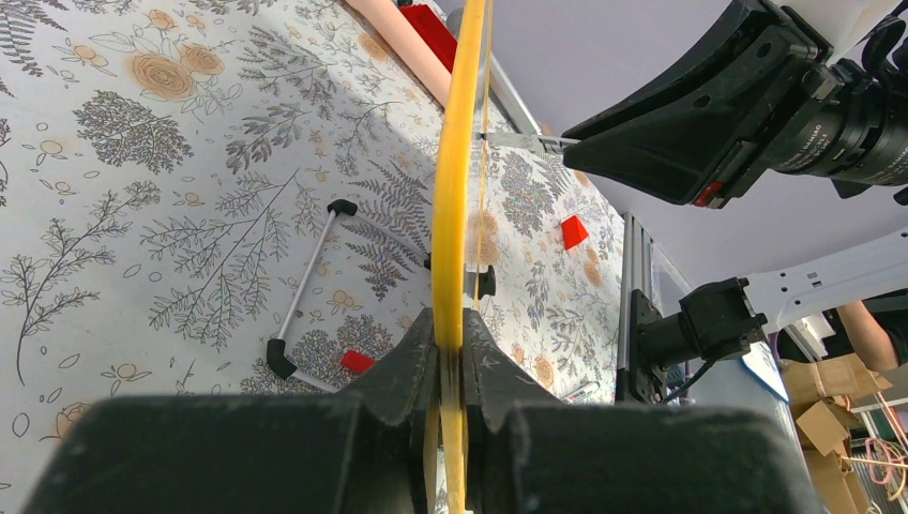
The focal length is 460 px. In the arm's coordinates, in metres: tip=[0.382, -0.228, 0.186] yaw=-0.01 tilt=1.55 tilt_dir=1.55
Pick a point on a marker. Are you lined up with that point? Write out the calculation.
Marker: pixel (588, 388)
Going straight down, the gripper lands at: (253, 445)
Error right in the image ≈ 0.339 m
Error up in the image ≈ 0.128 m
Image right, in the arm's axes = (cos(yaw), sin(yaw)) = (cos(-0.01), sin(-0.01)) = (1.000, -0.010)
Image up, in the arm's axes = (-sin(yaw), cos(yaw)) = (0.010, 1.000)
Move = error right * image right + error up * image up = 0.339 * (1.000, -0.010) + 0.128 * (0.010, 1.000) = (0.340, 0.125) m
Goal = tip + move = (0.382, -0.228) + (0.340, 0.125) = (0.722, -0.103) m
Distance to move = sqrt(0.340^2 + 0.125^2) = 0.362 m
Lined up (within 0.02 m)? 0.362 >= 0.02, so no
